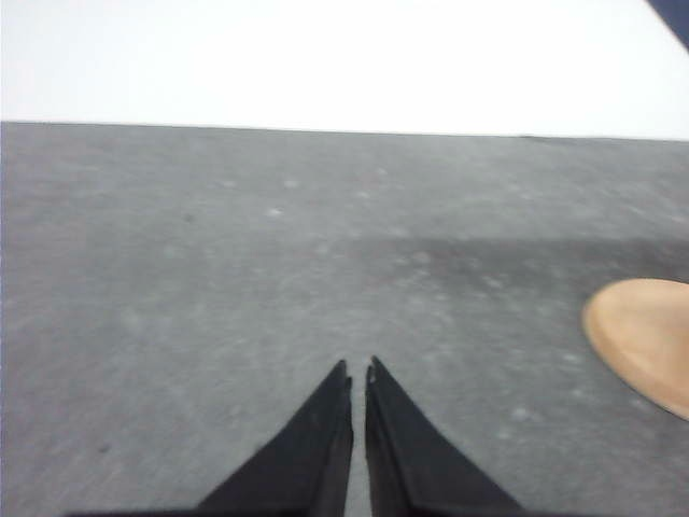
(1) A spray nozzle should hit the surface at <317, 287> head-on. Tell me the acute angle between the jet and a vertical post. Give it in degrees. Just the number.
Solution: 0
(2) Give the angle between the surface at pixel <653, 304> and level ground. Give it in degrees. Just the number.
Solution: 3
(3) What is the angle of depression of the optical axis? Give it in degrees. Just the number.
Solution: 31
